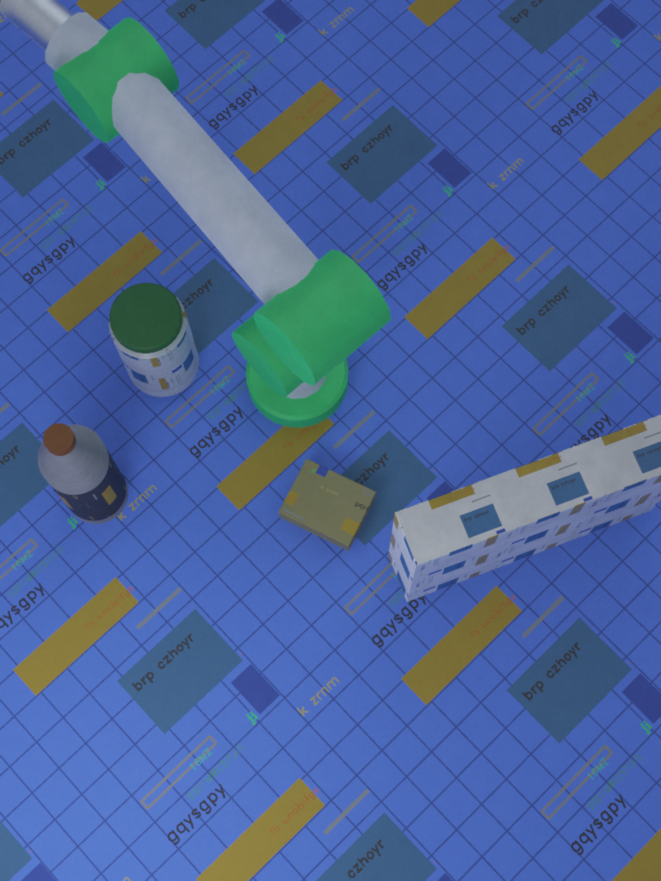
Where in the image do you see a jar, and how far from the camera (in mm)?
[154, 339], 1397 mm

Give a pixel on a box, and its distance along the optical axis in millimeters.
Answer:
[527, 509], 1289 millimeters

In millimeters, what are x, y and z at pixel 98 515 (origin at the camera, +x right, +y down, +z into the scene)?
(-256, 83, 1462)

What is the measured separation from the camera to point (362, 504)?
57.90 inches

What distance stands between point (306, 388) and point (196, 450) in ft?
0.500

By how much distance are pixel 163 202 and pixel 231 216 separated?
0.360m

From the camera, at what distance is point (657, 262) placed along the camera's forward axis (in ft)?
5.191

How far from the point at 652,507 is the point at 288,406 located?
423mm

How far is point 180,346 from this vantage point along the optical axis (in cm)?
142.7

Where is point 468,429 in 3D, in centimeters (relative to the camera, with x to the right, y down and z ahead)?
(15.9, -1.2, 152.3)

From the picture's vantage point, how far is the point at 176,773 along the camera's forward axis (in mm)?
1414

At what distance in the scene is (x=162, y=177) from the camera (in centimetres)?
132.7

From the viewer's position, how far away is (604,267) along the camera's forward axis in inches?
62.24

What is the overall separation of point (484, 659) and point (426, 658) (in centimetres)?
6.4

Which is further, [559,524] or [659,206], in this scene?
[659,206]

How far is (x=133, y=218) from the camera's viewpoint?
1606 millimetres

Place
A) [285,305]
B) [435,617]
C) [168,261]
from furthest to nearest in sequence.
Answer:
[168,261] > [435,617] > [285,305]

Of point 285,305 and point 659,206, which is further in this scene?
point 659,206

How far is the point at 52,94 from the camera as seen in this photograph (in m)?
1.657
